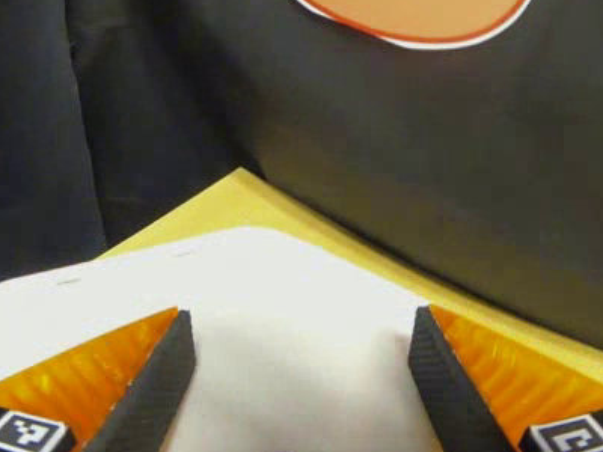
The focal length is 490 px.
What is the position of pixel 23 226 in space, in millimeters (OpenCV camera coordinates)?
(-457, 25, 708)

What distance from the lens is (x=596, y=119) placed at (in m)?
0.298

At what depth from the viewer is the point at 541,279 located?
1.421ft

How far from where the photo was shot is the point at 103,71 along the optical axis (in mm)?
539

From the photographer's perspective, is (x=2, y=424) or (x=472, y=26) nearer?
(x=2, y=424)

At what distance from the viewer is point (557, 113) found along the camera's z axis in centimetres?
31.2

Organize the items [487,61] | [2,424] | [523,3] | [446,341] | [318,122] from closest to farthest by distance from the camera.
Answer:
1. [2,424]
2. [446,341]
3. [523,3]
4. [487,61]
5. [318,122]

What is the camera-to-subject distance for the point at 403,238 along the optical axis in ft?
1.698

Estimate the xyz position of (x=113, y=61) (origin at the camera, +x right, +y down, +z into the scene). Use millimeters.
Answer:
(-233, -217, 523)

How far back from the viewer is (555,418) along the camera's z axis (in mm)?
91

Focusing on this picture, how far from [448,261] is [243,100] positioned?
288 millimetres

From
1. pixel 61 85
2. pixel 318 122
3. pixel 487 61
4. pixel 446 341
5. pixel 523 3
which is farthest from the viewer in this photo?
pixel 61 85

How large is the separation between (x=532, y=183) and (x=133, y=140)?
49.1cm

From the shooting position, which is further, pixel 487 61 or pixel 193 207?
pixel 193 207

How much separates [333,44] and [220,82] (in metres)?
0.146

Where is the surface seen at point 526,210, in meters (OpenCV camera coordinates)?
(0.191, -0.008, 0.381)

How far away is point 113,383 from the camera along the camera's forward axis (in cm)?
11.4

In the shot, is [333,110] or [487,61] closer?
[487,61]

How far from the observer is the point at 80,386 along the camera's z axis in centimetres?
11.0

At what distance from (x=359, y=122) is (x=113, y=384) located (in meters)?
0.345

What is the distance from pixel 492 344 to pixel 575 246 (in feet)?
1.017

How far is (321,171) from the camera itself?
1.589 feet

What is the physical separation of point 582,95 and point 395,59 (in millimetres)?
150
